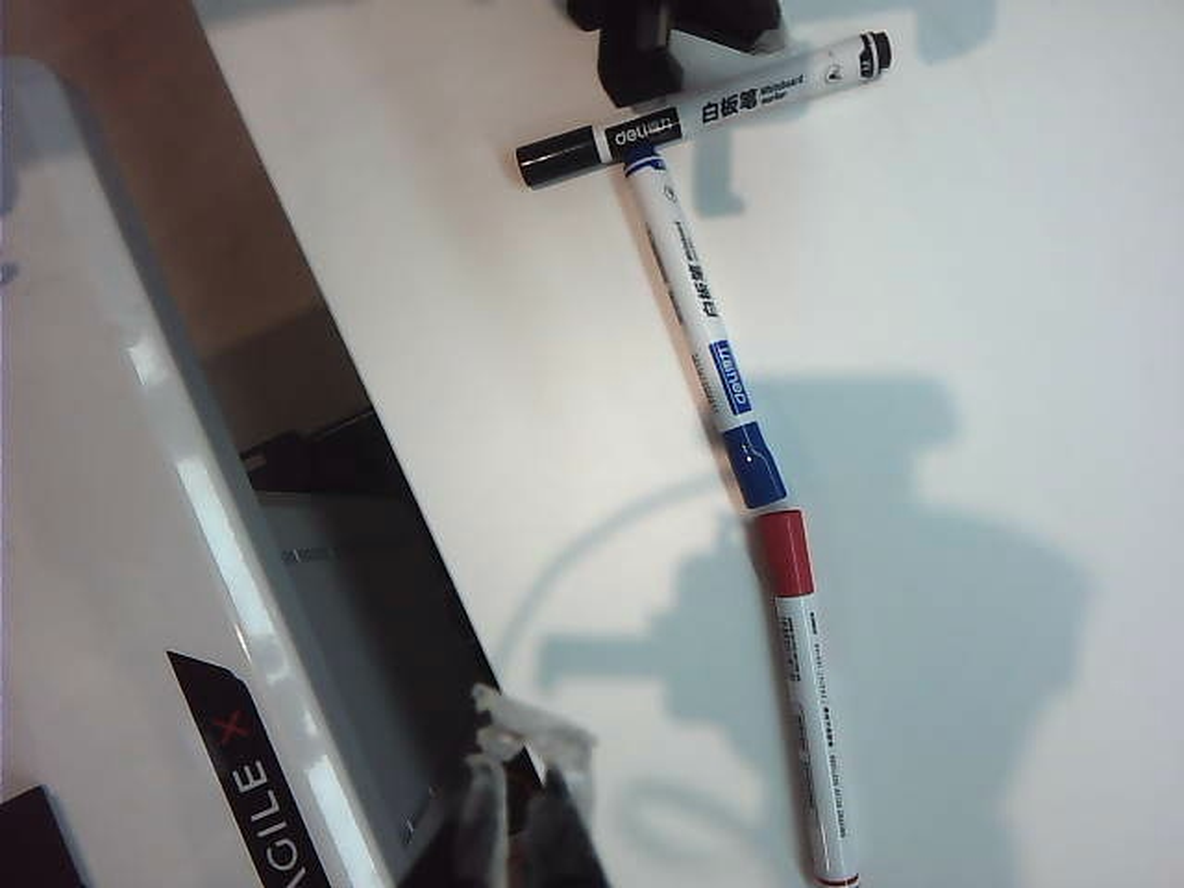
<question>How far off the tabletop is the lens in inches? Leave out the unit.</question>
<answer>13.2</answer>
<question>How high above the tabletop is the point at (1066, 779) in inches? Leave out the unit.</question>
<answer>0.0</answer>
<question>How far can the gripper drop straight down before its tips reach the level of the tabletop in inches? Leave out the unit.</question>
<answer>9.5</answer>
